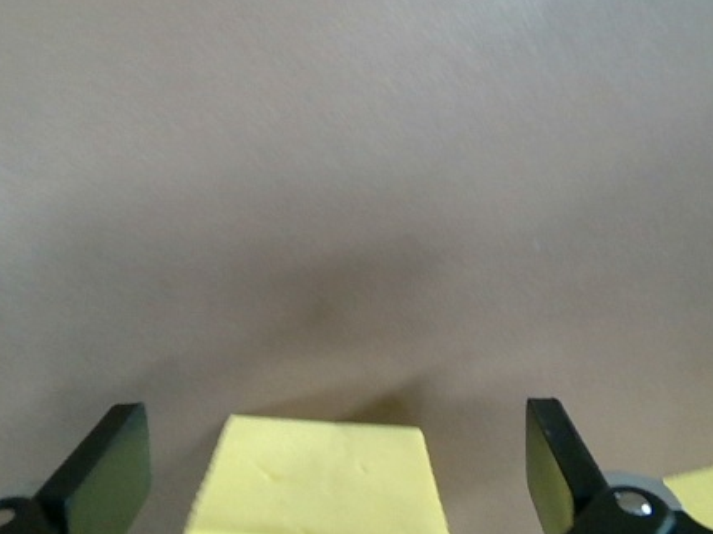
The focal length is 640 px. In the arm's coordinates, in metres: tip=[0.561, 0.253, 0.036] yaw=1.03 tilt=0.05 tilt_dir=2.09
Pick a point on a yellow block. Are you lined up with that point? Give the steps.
Yellow block: pixel (300, 498)
Spot straight below the gripper: (342, 356)
Offset right in the image ≈ -0.010 m
Offset up in the image ≈ -0.022 m
Image right, in the arm's axes = (cos(yaw), sin(yaw)) = (cos(1.03), sin(1.03)) = (0.515, 0.857)
Image up, in the arm's axes = (-sin(yaw), cos(yaw)) = (-0.857, 0.515)
Move = offset right · image right + offset up · image up = -0.010 · (0.515, 0.857) + (-0.022) · (-0.857, 0.515) = (0.014, -0.020) m
Target = tip + move = (0.561, 0.253) + (0.014, -0.020) = (0.575, 0.233) m
Distance to move = √(0.014² + (-0.020)²) = 0.024 m
Lined up (within 0.02 m)? 0.024 ≥ 0.02, so no
